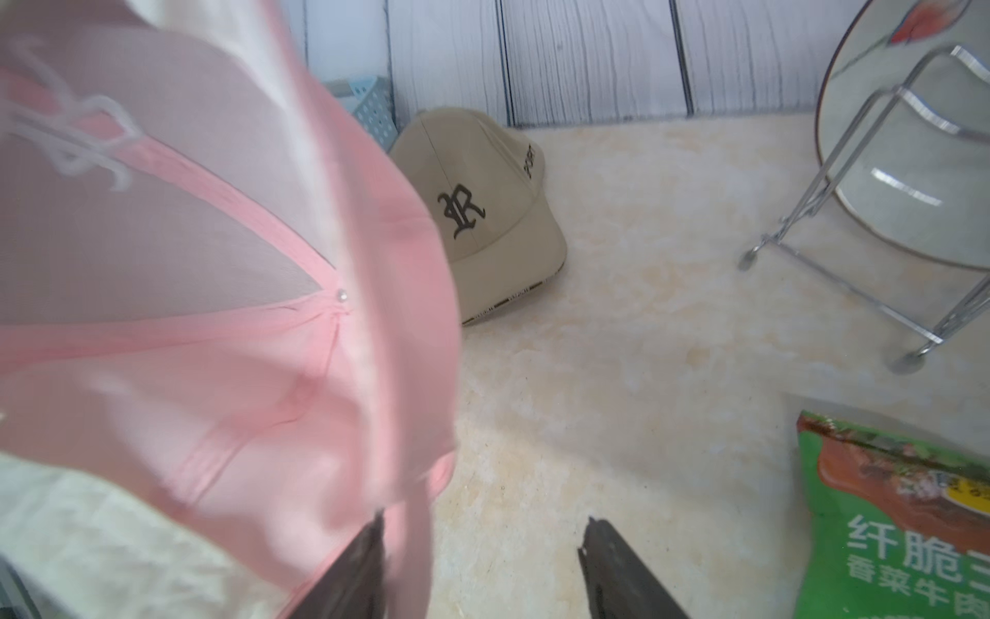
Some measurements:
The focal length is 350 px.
Prompt: Next target the beige cap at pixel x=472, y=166: what gripper-frame move gets the fingertips there?
Response: left: 1.8 centimetres / up: 7.0 centimetres / forward: 29.9 centimetres

